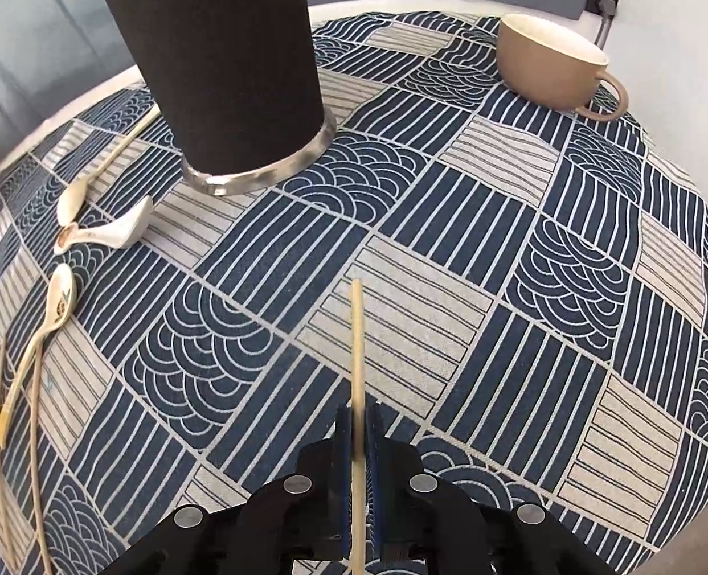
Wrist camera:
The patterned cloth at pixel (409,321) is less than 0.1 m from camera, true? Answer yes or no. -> no
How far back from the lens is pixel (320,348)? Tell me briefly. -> Pixel (320,348) is at a depth of 0.164 m.
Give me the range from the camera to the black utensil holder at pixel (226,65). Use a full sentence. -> The estimated depth of the black utensil holder at pixel (226,65) from the camera is 0.143 m.
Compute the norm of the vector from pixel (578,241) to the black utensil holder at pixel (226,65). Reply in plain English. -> Straight-line distance, pixel (578,241) to the black utensil holder at pixel (226,65): 0.223 m.
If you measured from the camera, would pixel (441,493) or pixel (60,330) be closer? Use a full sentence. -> Looking at pixel (441,493) and pixel (60,330), the camera sits closer to pixel (441,493).
